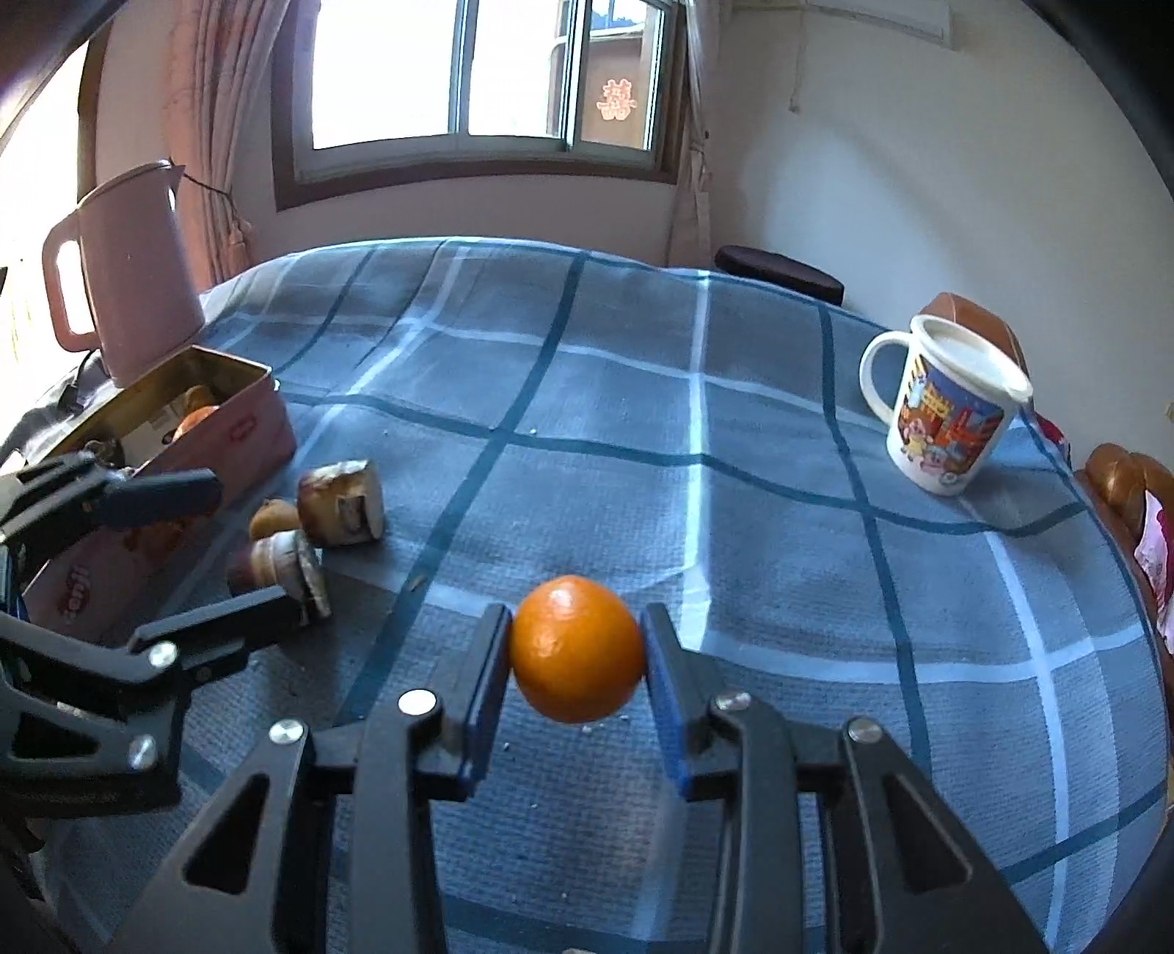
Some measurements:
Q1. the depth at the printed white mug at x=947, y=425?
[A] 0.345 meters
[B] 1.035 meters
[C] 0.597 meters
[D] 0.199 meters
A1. [D]

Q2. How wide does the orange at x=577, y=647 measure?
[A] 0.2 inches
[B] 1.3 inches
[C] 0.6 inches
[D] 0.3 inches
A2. [B]

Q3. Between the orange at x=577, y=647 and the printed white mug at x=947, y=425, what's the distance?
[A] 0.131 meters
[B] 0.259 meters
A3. [B]

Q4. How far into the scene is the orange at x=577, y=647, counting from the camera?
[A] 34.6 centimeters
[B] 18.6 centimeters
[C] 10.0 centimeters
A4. [C]

